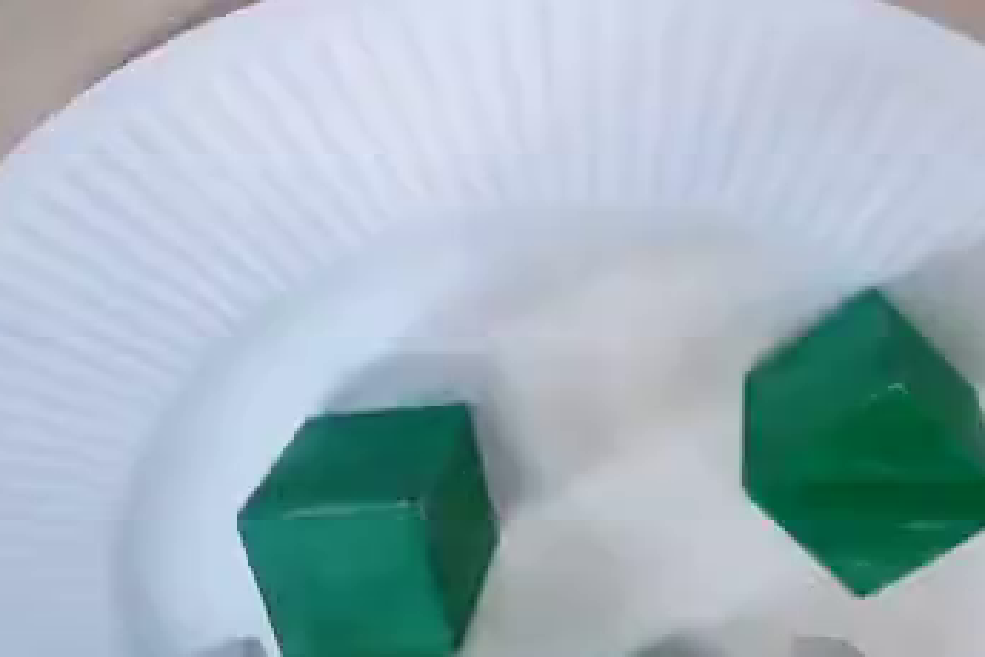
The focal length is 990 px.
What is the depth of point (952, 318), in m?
0.123
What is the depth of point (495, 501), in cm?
13.9
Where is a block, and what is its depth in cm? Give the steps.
Position in the image: (869, 447)
Endpoints: (794, 341), (936, 555)
Apparent size = √((936 - 794)² + (555 - 341)²) = 257 px
Actual size ≈ 3.0 cm
Depth = focal length · actual size / apparent size = 990 · 3.0 / 257 = 11.6 cm
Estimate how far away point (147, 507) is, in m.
0.136
